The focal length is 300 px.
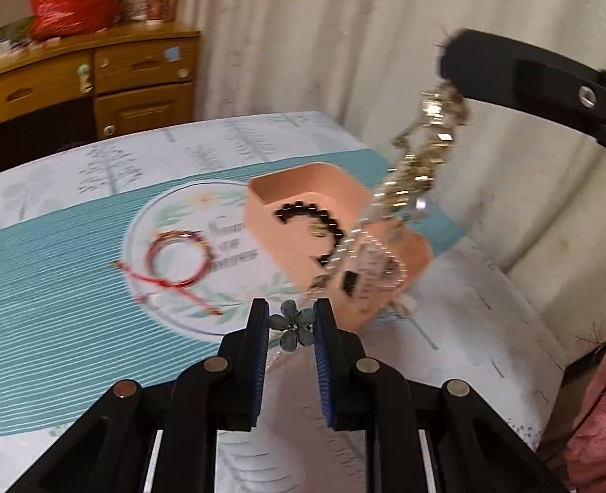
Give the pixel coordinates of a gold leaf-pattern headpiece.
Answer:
(425,147)

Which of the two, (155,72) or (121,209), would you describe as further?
(155,72)

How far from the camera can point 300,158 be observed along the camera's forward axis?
0.429 metres

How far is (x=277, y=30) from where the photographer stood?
1.828 ft

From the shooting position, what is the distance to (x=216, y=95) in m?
0.793

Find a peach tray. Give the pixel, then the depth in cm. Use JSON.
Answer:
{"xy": [287, 191], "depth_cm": 34.5}

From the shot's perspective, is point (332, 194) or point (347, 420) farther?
point (332, 194)

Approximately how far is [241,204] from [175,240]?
9.1cm

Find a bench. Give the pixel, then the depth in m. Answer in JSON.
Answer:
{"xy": [45, 254], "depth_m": 0.214}

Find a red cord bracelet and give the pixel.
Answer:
(175, 260)

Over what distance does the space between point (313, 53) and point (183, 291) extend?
57.7cm

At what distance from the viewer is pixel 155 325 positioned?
21.4cm

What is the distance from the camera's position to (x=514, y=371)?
26.6 centimetres

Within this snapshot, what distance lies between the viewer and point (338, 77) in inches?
20.85

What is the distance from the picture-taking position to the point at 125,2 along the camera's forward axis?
2.324ft

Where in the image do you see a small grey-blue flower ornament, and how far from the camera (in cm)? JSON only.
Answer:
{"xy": [291, 325], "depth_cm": 13.0}

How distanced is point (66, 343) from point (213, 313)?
0.132m

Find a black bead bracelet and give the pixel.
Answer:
[317,224]

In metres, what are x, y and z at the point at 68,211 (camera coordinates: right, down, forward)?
(-0.260, -0.036, 0.254)

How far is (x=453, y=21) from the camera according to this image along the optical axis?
28.9 centimetres

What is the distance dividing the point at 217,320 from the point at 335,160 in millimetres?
317

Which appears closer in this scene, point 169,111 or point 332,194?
point 332,194

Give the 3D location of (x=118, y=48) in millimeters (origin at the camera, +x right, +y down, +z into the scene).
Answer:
(-524, -566, 591)
